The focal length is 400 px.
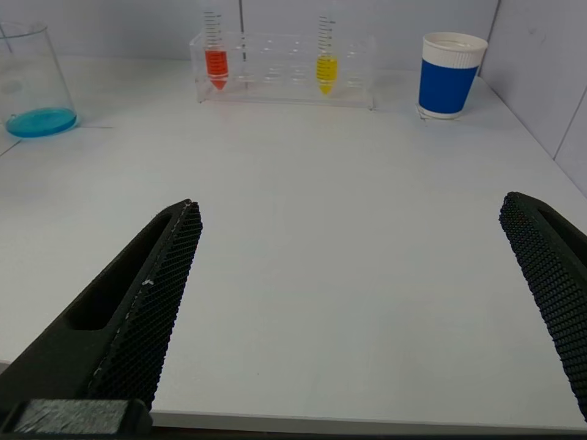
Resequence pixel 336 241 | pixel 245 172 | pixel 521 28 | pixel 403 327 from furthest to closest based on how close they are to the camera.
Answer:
1. pixel 521 28
2. pixel 245 172
3. pixel 336 241
4. pixel 403 327

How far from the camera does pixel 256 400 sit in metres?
0.21

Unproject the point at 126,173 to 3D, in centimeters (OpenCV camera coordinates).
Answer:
(-16.3, -4.6, 40.1)

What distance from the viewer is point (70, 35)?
684 millimetres

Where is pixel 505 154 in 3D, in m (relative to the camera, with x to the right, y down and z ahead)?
(0.240, -0.074, 0.434)

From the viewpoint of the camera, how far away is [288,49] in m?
0.66

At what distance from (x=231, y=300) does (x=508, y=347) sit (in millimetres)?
181

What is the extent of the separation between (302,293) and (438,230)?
13.5 cm

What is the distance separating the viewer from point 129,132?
18.54 inches

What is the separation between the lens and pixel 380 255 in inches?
12.05

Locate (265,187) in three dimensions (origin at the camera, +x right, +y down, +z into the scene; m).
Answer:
(-0.026, -0.030, 0.382)

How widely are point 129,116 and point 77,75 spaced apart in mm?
191

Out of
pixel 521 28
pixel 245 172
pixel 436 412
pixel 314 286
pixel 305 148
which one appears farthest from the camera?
pixel 521 28

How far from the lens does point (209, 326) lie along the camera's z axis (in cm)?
25.6

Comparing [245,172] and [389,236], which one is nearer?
[389,236]

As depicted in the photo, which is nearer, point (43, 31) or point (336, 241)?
point (336, 241)

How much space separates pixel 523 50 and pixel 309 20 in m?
0.32

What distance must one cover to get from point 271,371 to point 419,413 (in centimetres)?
8.5

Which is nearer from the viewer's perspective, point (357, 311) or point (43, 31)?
point (357, 311)

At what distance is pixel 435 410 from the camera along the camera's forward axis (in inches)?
8.18

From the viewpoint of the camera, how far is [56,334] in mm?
75

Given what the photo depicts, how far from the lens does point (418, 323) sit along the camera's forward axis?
0.834 ft

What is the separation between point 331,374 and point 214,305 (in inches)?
3.58
